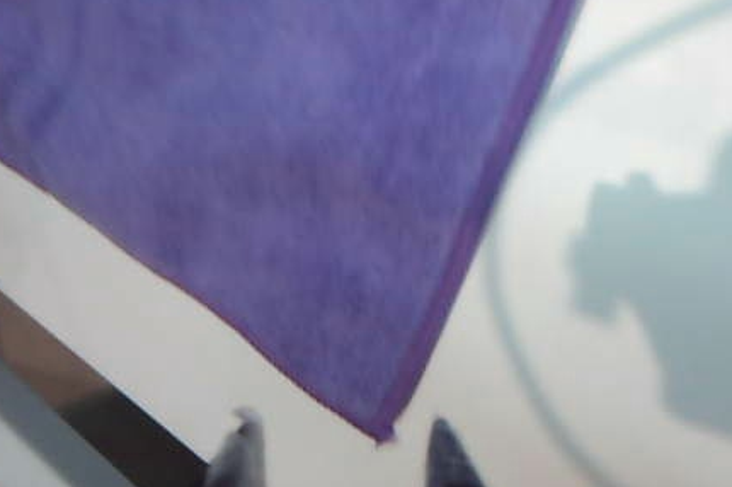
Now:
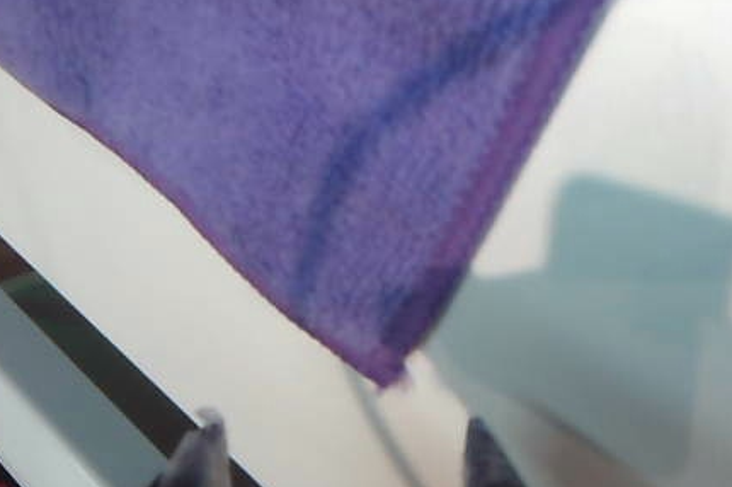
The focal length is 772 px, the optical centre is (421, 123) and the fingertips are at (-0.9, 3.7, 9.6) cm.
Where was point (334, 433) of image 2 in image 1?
[345, 479]
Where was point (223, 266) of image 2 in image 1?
[272, 370]
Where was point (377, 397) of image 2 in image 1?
[375, 451]
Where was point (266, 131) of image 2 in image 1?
[304, 280]
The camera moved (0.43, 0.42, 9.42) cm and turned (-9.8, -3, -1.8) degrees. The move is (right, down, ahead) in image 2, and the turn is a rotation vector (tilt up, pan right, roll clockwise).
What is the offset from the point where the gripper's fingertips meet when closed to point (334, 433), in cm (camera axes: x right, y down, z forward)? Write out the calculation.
In image 1: (345, 479)
Lens distortion: small
Without the rotation = (345, 479) rotated by (9.8, 3, 1.8) degrees = (381, 326)
Shift in y = 326 - 433 = -107 px
Pixels from centre = 326 - 123 = 203 px
Depth = (focal length × move down - pixels from centre × move ahead) / shift = (772 × 0.42 - 203 × 9.42) / (-107) = (324.24 - 1912.26) / (-107) = -1588.02 / (-107) = 14.8 cm
Right of the camera = (x - centre x) × depth / focal length = (334 - 421) × 14.8 / 772 = -1.7 cm
Down from the camera = (y - centre y) × depth / focal length = (433 - 123) × 14.8 / 772 = 5.9 cm
Offset = (right, down, depth) - fingertips = (-1.7, 5.9, 14.8) - (-0.9, 3.7, 9.6) = (-0.8, 2.2, 5.2) cm
Between the fingers? no
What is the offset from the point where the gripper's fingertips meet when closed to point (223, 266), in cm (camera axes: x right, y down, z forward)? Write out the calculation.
In image 1: (272, 370)
Lens distortion: small
Without the rotation = (272, 370) rotated by (9.8, 3, 1.8) degrees = (313, 225)
Shift in x = 313 - 223 = 90 px
Pixels from centre = 313 - 421 = -108 px
Depth = (focal length × move right - pixels from centre × move ahead) / shift = (772 × 0.43 - (-108) × 9.42) / 90 = (331.96 - (-1017.36)) / 90 = 1349.32 / 90 = 15.0 cm
Right of the camera = (x - centre x) × depth / focal length = (223 - 421) × 15.0 / 772 = -3.8 cm
Down from the camera = (y - centre y) × depth / focal length = (266 - 123) × 15.0 / 772 = 2.8 cm
Offset = (right, down, depth) - fingertips = (-3.8, 2.8, 15.0) - (-0.9, 3.7, 9.6) = (-2.9, -0.9, 5.4) cm
Between the fingers? no
